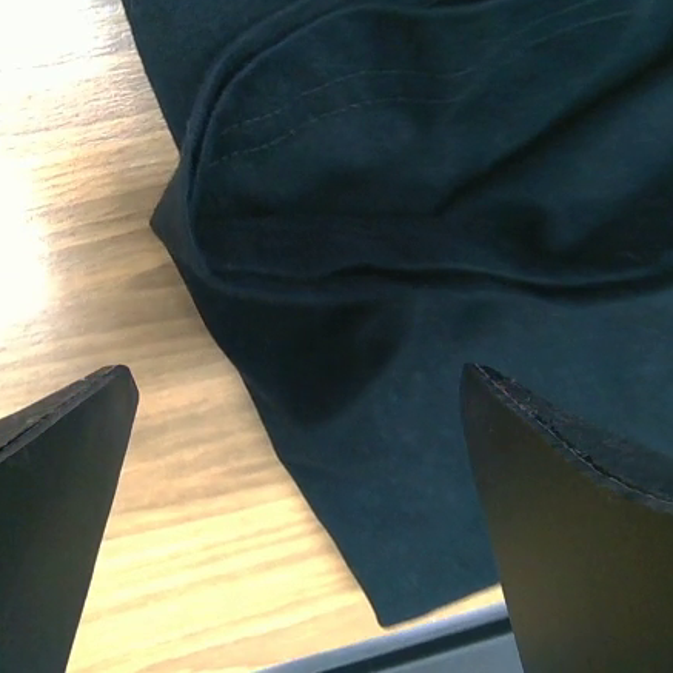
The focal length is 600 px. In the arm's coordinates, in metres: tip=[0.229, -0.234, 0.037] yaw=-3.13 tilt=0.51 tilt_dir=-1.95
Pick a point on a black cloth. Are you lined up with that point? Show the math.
Black cloth: at (512, 153)
Spot straight below the gripper: (286, 348)
Offset right in the image ≈ 0.060 m
Offset up in the image ≈ 0.049 m
Image right, in the arm's axes = (cos(yaw), sin(yaw)) = (cos(-3.13), sin(-3.13)) = (-1.000, -0.012)
Image up, in the arm's axes = (-sin(yaw), cos(yaw)) = (0.012, -1.000)
Move = offset right × image right + offset up × image up = 0.060 × (-1.000, -0.012) + 0.049 × (0.012, -1.000) = (-0.059, -0.050) m
Goal = tip + move = (0.229, -0.234) + (-0.059, -0.050) = (0.170, -0.284) m
Length of the move = √((-0.059)² + (-0.050)²) = 0.077 m
Lined up (within 0.02 m)? 0.077 ≥ 0.02, so no
